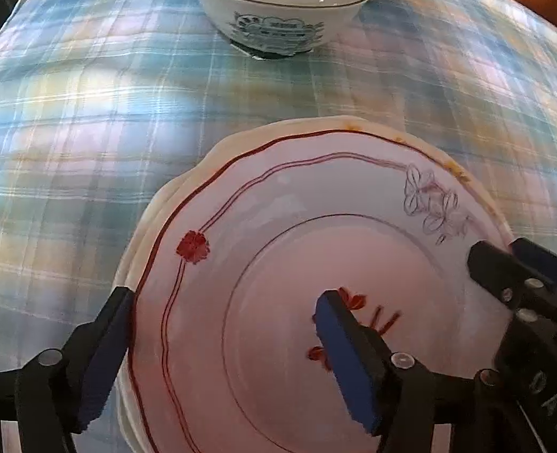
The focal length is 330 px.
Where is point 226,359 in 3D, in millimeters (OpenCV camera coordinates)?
(-19, 53, 122)

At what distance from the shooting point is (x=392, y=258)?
151 mm

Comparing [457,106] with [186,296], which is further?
[457,106]

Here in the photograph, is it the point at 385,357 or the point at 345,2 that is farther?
the point at 345,2

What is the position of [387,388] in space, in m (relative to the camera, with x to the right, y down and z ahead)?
(0.029, 0.041, 0.074)

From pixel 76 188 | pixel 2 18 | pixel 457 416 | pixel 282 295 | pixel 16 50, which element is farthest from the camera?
pixel 2 18

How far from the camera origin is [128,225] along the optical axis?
16.6cm

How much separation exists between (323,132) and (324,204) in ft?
0.107

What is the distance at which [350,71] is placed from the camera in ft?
0.747

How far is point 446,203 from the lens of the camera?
0.144 m

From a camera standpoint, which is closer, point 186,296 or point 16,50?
point 186,296

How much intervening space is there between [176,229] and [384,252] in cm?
9.5

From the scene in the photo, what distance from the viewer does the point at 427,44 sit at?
26.1 cm

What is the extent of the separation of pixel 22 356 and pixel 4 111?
0.185 meters

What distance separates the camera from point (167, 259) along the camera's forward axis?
116mm

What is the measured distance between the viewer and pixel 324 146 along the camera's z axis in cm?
14.3

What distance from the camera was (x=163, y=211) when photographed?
0.122 m

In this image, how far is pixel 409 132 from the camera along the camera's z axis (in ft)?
0.707

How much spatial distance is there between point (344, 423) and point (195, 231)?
0.345 feet

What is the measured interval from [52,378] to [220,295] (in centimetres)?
7.5

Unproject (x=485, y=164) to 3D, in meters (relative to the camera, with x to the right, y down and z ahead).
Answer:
(0.167, -0.045, 0.220)

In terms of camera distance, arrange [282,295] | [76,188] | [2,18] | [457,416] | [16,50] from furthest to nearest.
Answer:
[2,18]
[16,50]
[76,188]
[282,295]
[457,416]

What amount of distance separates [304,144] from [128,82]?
0.456 feet
